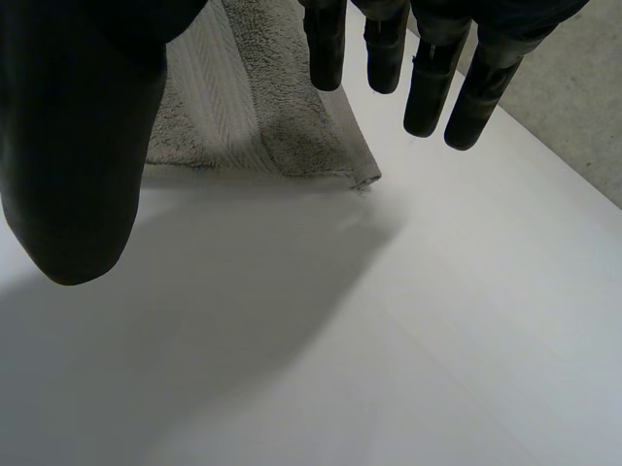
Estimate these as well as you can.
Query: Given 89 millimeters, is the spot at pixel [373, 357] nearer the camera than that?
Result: No.
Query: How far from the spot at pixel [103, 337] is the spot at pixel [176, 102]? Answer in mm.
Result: 118 millimeters.
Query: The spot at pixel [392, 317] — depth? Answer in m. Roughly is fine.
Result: 0.17 meters.
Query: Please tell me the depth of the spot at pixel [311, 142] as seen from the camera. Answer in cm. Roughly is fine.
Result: 21 centimeters.
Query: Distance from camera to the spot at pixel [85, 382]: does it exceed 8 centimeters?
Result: Yes.
